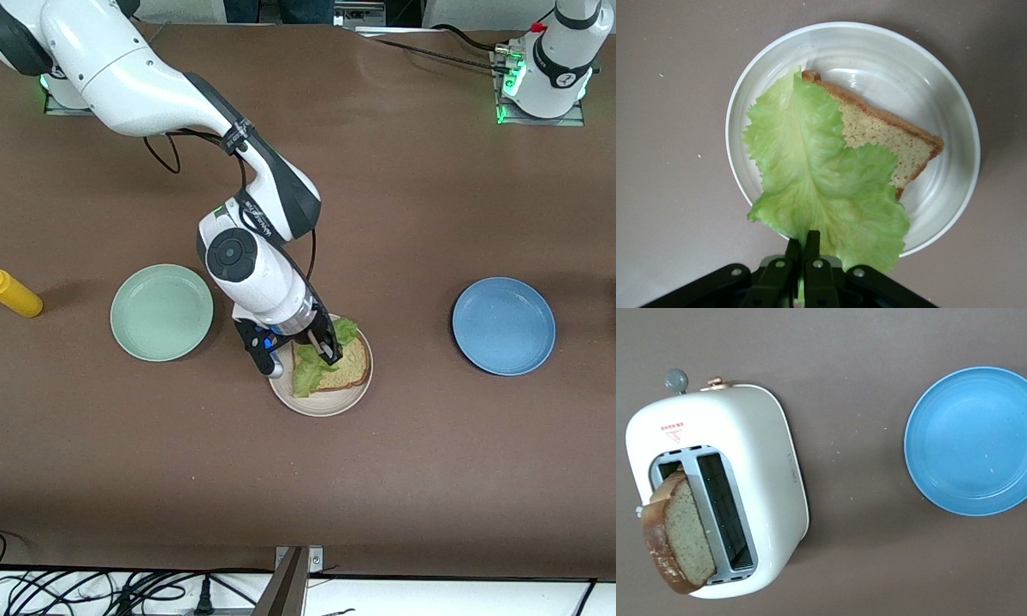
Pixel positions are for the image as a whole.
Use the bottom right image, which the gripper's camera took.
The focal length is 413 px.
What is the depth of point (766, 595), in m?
0.63
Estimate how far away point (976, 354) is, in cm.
53.1
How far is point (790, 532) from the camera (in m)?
0.49
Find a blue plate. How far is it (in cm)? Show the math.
Pixel: (979, 441)
Endpoints: (980, 366), (980, 516)
Span in pixels = 516 − 366 = 150 px
Physical span ≈ 19.9 cm
Distance from the camera = focal length × physical span ÷ span in pixels = 413 × 19.9 ÷ 150 = 54.8 cm
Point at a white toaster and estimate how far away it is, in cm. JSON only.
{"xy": [767, 454], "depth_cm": 45.2}
